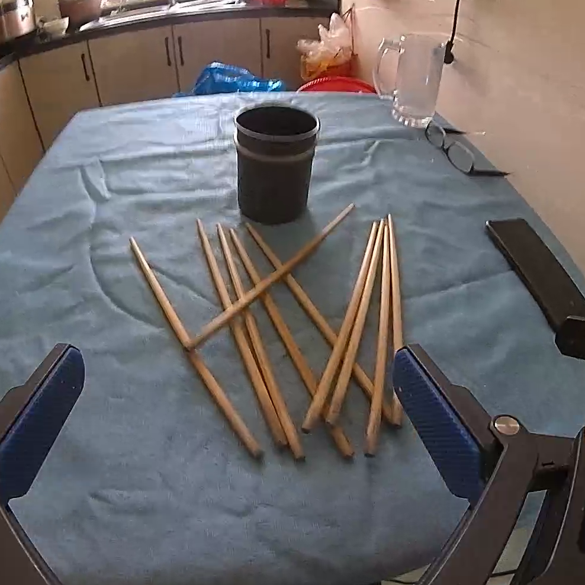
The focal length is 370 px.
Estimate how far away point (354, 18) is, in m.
1.141
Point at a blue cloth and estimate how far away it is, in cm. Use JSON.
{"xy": [148, 502], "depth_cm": 17.5}
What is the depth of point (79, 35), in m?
1.252
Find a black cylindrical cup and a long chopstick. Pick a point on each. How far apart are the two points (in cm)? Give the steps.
Black cylindrical cup: at (276, 139), depth ≈ 30.4 cm
Long chopstick: at (177, 328), depth ≈ 27.3 cm
Offset across the image ≈ 17.4 cm
Depth offset = 30.4 − 27.3 = 3.1 cm
Total distance = √(offset across the image² + depth offset²) = √(17.4² + 3.1²) = 17.7 cm
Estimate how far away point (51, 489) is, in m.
0.174
